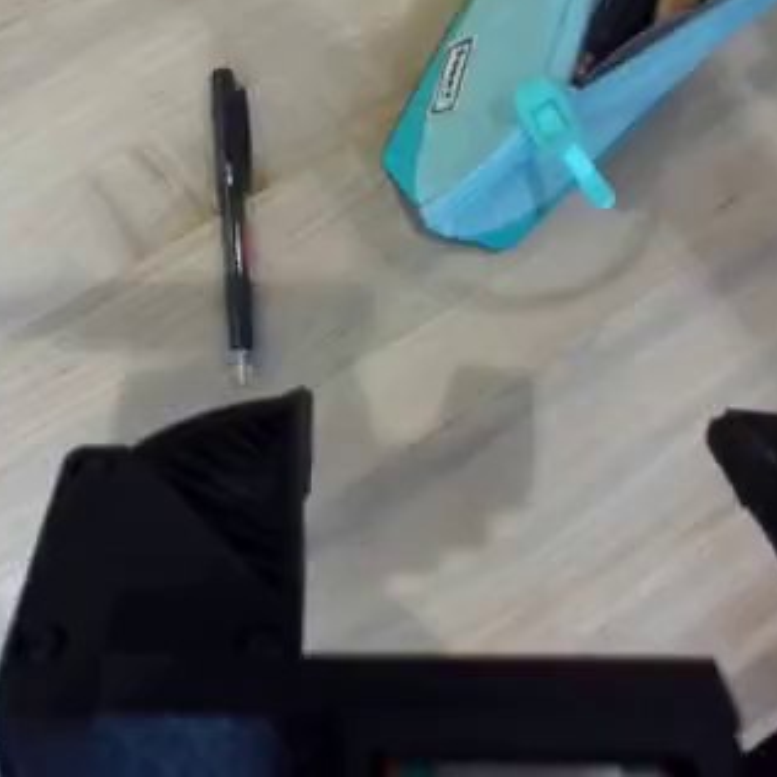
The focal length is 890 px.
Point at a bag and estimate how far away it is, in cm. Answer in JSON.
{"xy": [503, 136], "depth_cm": 34.1}
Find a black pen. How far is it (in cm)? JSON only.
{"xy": [231, 104], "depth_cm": 40.3}
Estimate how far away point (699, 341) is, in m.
0.446
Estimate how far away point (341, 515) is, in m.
0.416
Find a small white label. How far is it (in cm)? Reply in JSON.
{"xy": [449, 89], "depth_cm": 38.0}
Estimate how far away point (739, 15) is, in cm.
35.6
